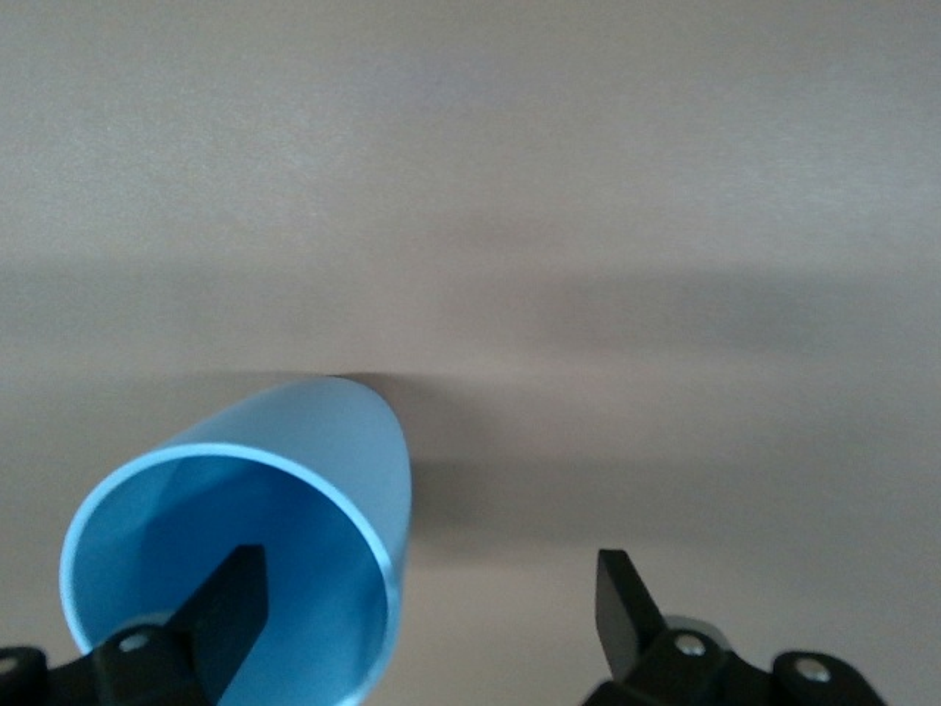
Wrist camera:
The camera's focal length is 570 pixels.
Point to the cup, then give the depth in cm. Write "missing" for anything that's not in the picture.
333,453, 13.9 cm
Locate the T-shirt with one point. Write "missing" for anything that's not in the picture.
missing
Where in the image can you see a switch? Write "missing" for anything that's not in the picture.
missing
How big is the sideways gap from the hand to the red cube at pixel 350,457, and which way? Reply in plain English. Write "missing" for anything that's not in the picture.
missing
